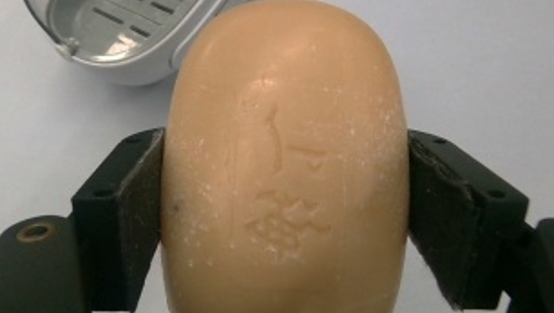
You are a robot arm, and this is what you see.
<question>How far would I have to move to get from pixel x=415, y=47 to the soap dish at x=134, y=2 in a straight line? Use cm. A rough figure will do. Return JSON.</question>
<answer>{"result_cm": 16}</answer>
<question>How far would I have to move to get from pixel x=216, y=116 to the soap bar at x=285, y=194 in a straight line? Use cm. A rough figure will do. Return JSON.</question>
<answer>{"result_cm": 2}</answer>
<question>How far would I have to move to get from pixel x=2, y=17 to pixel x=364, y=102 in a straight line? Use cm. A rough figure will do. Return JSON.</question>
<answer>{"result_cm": 25}</answer>
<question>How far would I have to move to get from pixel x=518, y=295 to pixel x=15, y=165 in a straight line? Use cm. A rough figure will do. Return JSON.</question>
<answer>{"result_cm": 24}</answer>
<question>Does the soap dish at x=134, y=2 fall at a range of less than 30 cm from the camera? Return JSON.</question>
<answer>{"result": true}</answer>
